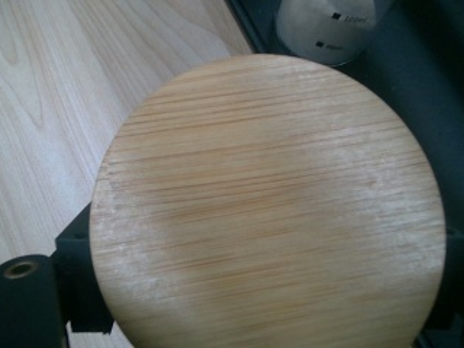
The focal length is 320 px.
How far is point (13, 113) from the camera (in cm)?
19.1
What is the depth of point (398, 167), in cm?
5.5
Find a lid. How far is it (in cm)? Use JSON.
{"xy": [266, 202], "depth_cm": 5.3}
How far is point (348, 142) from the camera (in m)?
0.055
